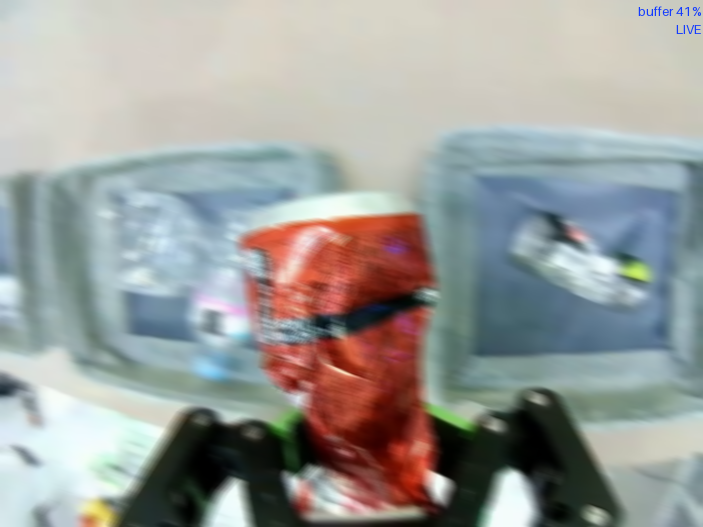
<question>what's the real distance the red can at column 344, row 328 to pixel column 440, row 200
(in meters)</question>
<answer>0.196</answer>
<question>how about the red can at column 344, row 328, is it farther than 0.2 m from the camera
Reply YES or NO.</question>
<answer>NO</answer>
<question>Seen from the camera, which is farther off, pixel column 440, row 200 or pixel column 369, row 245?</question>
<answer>pixel column 440, row 200</answer>
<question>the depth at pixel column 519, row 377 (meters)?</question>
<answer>0.335</answer>
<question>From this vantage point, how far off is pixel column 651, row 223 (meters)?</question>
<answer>0.291</answer>
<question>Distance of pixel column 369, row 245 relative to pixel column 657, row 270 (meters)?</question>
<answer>0.348</answer>
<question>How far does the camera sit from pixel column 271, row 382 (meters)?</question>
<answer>0.380</answer>
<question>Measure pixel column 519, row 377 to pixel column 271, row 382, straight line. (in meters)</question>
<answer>0.236</answer>
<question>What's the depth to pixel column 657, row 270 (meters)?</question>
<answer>0.298</answer>
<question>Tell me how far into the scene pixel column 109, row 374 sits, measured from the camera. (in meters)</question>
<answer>0.358</answer>
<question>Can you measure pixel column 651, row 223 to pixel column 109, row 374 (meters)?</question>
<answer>0.552</answer>
